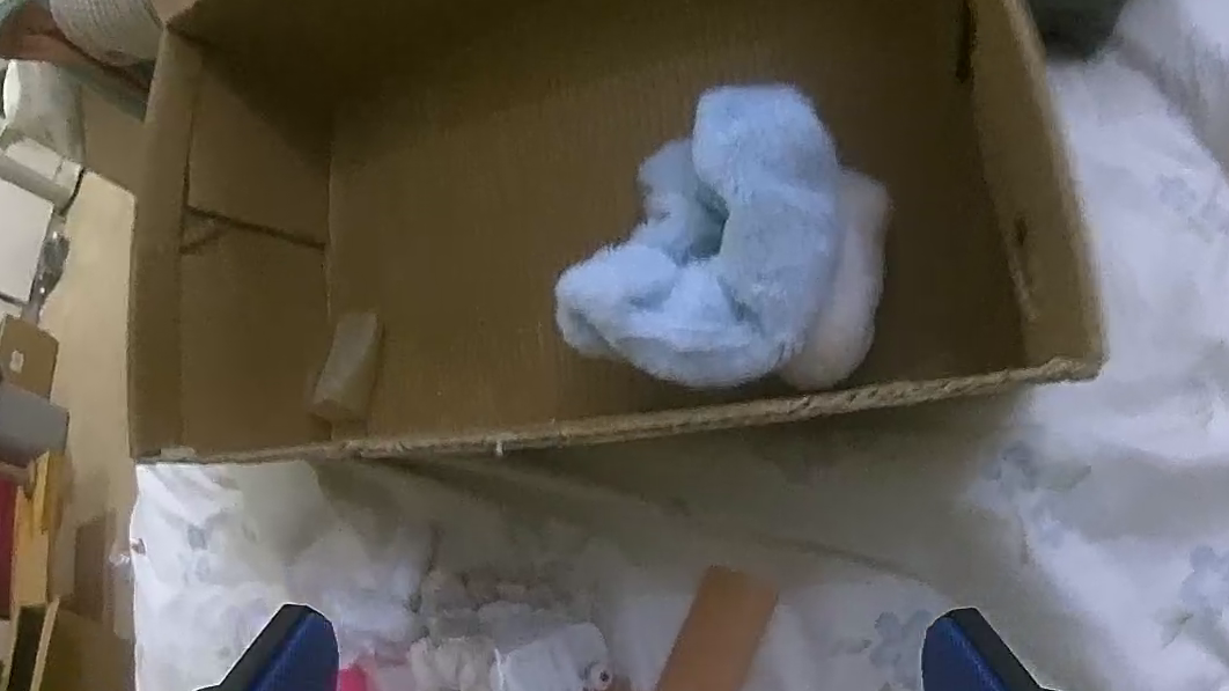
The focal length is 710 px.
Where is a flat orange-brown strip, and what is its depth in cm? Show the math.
Pixel: (715, 677)
Endpoints: (673, 645), (749, 675)
Size in pixels = √((749 − 673)² + (675 − 645)²) = 82 px
Physical size ≈ 2.4 cm
Depth = focal length × physical size / size in pixels = 710 × 2.4 / 82 = 20.8 cm
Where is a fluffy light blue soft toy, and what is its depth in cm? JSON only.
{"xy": [727, 243], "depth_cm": 17.7}
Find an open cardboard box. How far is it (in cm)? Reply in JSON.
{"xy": [883, 399], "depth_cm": 11.7}
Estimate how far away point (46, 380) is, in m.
1.593
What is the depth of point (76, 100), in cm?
60.6
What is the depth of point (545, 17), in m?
0.259
